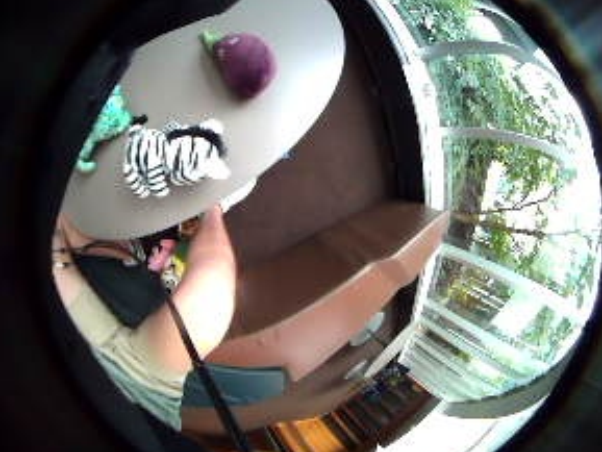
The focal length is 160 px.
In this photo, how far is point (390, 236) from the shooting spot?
69.2 cm

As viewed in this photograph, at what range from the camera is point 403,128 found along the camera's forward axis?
0.775 meters

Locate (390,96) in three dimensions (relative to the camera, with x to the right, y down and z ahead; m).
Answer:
(0.551, -0.833, 0.703)

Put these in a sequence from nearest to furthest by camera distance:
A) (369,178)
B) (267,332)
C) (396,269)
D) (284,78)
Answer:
(284,78), (267,332), (396,269), (369,178)

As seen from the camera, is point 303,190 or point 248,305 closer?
point 248,305

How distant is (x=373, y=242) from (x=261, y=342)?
2.049 feet

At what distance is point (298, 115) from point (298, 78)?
3.48 inches

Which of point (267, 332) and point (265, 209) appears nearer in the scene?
point (267, 332)

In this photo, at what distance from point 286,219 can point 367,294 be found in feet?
1.745

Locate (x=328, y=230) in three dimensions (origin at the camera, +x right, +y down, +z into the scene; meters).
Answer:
(0.156, 0.025, 0.902)

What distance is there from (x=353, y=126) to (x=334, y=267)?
2.637 feet

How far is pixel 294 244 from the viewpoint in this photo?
853mm

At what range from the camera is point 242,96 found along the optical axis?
0.725ft

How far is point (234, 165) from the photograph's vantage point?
0.262 metres

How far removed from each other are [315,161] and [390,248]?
56.2 centimetres

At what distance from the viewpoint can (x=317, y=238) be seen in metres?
0.856

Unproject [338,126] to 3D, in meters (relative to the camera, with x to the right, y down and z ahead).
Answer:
(0.197, -0.557, 0.757)

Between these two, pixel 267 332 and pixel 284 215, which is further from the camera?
pixel 284 215

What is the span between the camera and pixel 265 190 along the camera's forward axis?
2.329ft

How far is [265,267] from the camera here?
73.6 cm

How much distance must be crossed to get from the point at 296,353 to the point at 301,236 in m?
0.572

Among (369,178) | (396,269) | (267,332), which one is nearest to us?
(267,332)

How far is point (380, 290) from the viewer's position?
0.681 meters
